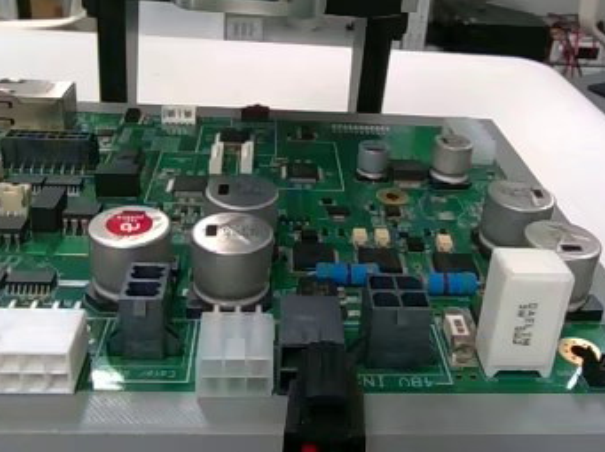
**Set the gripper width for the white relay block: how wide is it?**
About 0.6 in.

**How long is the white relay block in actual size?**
About 1.0 in.

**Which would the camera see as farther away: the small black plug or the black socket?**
The black socket.

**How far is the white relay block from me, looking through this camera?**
About 5.2 in.

